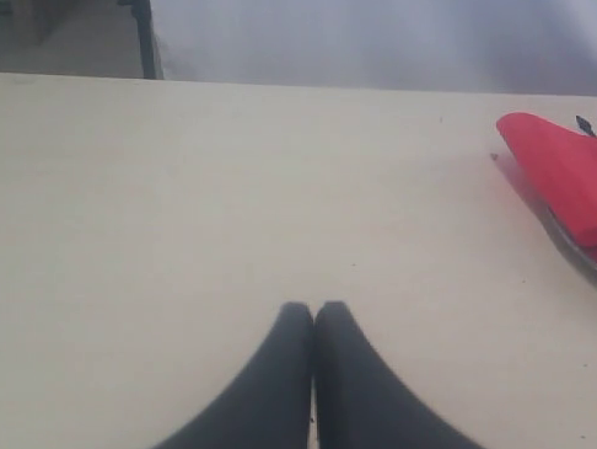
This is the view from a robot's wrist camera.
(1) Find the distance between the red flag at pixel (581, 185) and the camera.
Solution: 44.4 centimeters
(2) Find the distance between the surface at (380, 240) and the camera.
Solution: 45.0 centimeters
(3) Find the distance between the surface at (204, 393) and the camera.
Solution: 33.2 centimeters
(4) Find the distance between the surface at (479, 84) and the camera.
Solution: 82.7 centimeters
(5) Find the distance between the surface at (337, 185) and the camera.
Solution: 51.1 centimeters
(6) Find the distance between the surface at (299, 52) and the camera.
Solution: 80.4 centimeters
